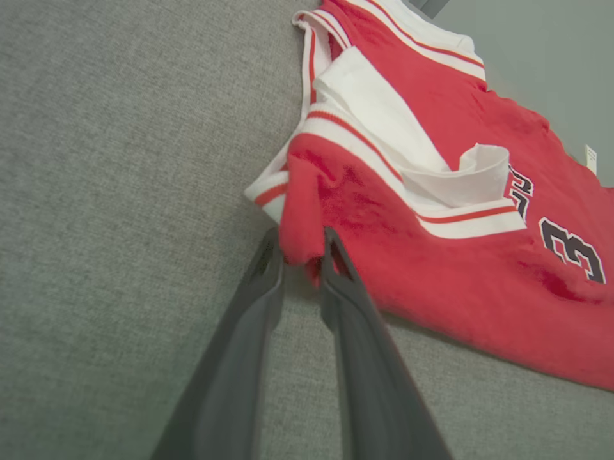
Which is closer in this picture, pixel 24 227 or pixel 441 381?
pixel 24 227

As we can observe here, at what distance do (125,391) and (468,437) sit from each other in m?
0.161

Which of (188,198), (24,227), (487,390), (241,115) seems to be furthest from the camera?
(487,390)

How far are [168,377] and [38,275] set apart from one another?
5.0 centimetres

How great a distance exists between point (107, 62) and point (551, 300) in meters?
0.276

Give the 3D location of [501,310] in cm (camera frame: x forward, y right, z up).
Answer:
(17.9, 10.9, -4.5)

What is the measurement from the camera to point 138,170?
108 mm

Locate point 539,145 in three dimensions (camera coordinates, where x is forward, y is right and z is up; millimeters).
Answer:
(279, 207, 75)

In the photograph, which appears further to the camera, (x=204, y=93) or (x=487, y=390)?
(x=487, y=390)

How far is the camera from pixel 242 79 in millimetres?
146

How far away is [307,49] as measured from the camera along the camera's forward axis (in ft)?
0.556

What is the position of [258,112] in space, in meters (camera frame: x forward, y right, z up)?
(0.143, -0.023, 0.055)

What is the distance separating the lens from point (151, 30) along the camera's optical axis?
0.129 meters

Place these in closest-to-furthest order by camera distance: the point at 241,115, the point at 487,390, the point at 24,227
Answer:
the point at 24,227
the point at 241,115
the point at 487,390

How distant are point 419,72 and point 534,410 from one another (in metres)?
0.221

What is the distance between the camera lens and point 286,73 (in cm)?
16.2

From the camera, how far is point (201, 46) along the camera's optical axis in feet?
0.459

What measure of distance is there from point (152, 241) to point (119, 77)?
67mm

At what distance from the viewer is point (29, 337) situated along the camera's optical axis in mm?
83

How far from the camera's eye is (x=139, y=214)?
10.4 centimetres

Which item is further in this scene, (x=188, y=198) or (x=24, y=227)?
(x=188, y=198)

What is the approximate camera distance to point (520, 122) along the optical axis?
10.39 inches

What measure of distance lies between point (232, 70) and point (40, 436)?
15.3 cm
